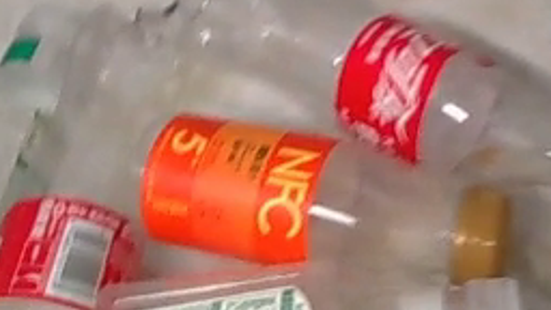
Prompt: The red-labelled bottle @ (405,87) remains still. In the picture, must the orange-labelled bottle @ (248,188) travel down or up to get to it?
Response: up

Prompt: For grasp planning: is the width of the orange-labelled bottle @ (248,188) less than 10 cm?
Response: yes

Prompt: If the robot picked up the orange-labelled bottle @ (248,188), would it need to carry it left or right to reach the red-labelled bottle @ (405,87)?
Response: right

